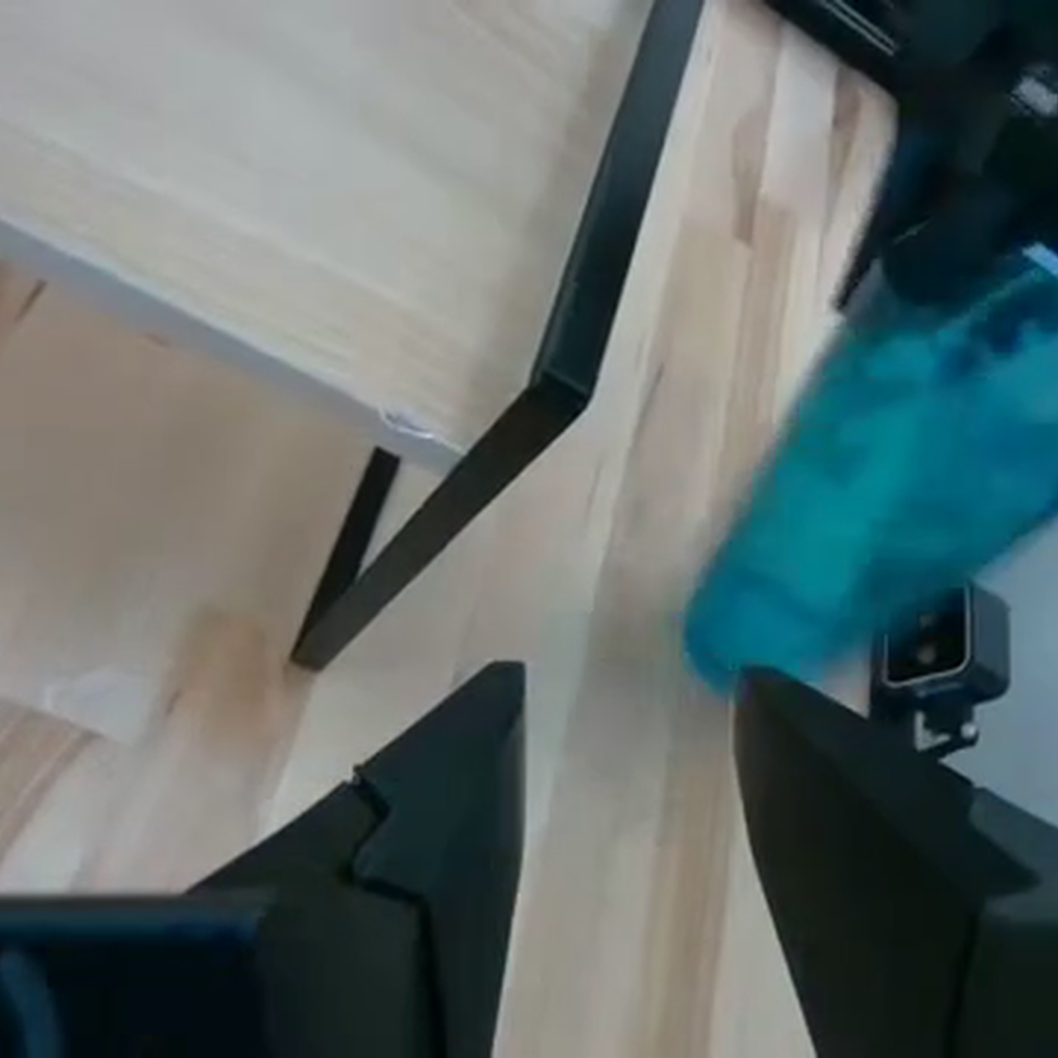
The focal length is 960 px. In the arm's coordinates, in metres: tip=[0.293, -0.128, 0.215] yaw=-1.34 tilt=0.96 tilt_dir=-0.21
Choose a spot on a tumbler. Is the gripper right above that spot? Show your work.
Tumbler: pixel (927, 468)
Going straight down, the gripper lands at: (194, 905)
Gap right in the image ≈ 0.156 m
Gap up in the image ≈ 0.115 m
Image right, in the arm's axes = (cos(yaw), sin(yaw)) = (cos(-1.34), sin(-1.34)) = (0.229, -0.973)
Image up, in the arm's axes = (-sin(yaw), cos(yaw)) = (0.973, 0.229)
Move = gap right × image right + gap up × image up = 0.156 × (0.229, -0.973) + 0.115 × (0.973, 0.229) = (0.148, -0.125) m
Target = tip + move = (0.293, -0.128) + (0.148, -0.125) = (0.441, -0.253) m
Length of the move = √(0.148² + (-0.125)²) = 0.194 m
Lined up (within 0.02 m)? 0.194 ≥ 0.02, so no
